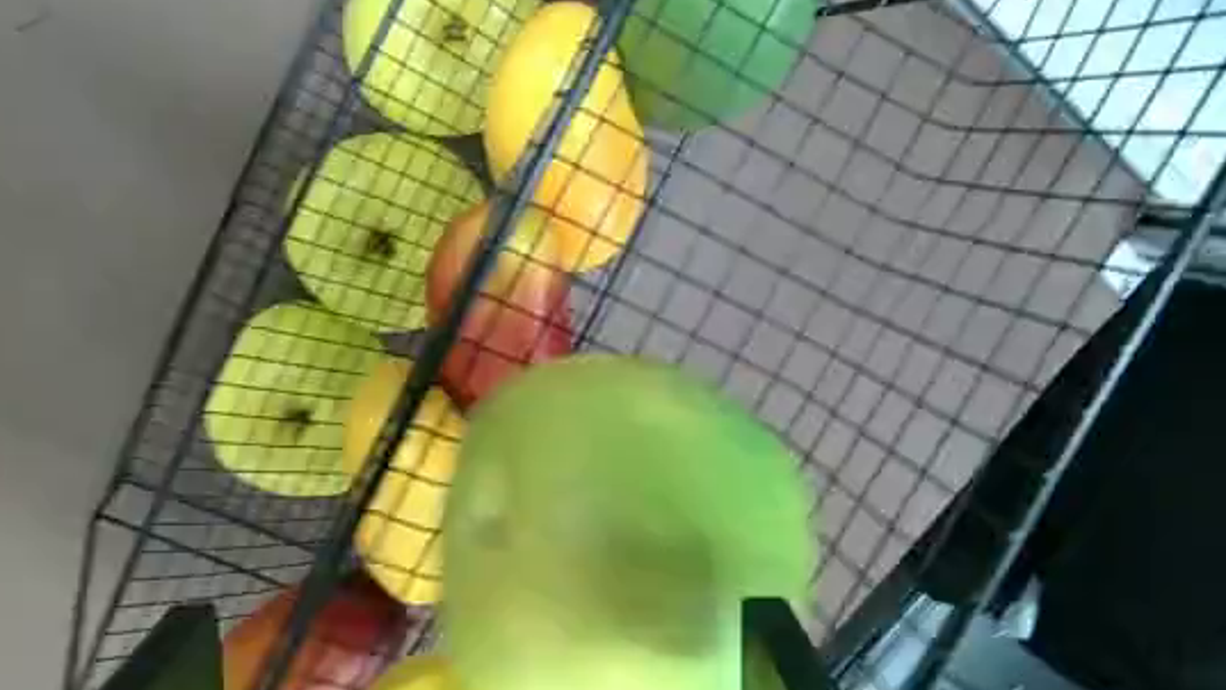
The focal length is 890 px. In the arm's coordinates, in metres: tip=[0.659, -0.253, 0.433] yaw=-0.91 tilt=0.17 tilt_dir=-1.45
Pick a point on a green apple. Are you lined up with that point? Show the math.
Green apple: pixel (626, 542)
Going straight down, the gripper lands at: (479, 548)
Offset right in the image ≈ 0.026 m
Offset up in the image ≈ 0.006 m
Image right, in the arm's axes = (cos(yaw), sin(yaw)) = (cos(-0.91), sin(-0.91)) = (0.614, -0.790)
Image up, in the arm's axes = (-sin(yaw), cos(yaw)) = (0.790, 0.614)
Move = offset right · image right + offset up · image up = 0.026 · (0.614, -0.790) + 0.006 · (0.790, 0.614) = (0.021, -0.017) m
Target = tip + move = (0.659, -0.253) + (0.021, -0.017) = (0.680, -0.270) m
Distance to move = √(0.021² + (-0.017)²) = 0.027 m
Lined up (within 0.02 m)? 0.027 ≥ 0.02, so no
